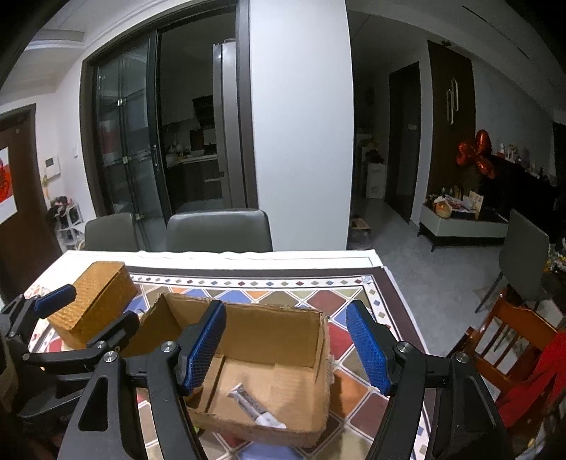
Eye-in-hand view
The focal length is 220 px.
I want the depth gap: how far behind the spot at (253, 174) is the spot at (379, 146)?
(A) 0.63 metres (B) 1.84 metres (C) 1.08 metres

B

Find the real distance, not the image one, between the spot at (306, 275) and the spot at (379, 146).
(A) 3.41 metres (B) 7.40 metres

A

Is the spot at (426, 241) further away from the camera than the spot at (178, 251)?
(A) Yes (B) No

A

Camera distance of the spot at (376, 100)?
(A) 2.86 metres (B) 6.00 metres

A

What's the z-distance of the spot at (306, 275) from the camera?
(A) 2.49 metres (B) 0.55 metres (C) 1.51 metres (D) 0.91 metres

B

